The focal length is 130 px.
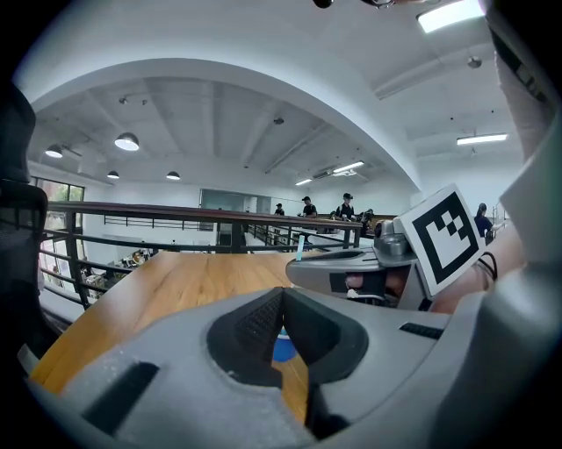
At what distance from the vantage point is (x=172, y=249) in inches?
26.38

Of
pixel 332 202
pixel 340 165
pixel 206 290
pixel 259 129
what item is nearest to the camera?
pixel 206 290

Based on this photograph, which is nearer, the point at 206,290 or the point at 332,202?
the point at 206,290

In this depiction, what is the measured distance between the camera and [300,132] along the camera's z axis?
3.46 meters

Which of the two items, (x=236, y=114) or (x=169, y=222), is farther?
(x=169, y=222)

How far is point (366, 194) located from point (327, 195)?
1941mm

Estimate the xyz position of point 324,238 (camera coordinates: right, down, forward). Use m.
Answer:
(0.681, 0.254, 2.059)

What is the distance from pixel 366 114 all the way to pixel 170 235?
7.71 meters

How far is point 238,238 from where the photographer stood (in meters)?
0.85

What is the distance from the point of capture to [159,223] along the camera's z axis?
15.579ft

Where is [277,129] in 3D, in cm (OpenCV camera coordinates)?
(-11.7, -274.7, 339.6)

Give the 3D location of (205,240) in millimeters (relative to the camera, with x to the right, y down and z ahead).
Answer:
(-3736, 865, 5975)

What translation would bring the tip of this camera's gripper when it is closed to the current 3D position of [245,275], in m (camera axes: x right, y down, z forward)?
(-0.150, 0.152, 0.375)

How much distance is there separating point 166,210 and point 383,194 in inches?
229.87

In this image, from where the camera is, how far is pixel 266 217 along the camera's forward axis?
0.92 metres

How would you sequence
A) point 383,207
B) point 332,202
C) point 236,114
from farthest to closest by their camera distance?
point 332,202 > point 383,207 > point 236,114

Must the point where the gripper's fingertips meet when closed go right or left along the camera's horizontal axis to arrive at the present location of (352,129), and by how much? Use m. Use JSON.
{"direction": "right", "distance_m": 0.875}

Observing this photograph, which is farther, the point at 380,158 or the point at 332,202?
the point at 332,202

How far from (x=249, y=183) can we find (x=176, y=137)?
376.7 centimetres

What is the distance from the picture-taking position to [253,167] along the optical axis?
20.641 ft

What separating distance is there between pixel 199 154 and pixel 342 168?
600.8 cm

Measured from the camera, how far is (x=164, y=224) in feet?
16.20

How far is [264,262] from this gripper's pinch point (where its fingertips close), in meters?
0.57

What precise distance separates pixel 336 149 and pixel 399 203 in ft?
9.24

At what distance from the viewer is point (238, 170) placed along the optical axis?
6.09m

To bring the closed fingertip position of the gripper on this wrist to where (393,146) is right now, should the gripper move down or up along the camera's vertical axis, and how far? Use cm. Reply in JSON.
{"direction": "up", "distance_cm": 145.5}

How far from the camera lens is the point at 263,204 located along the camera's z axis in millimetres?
6440
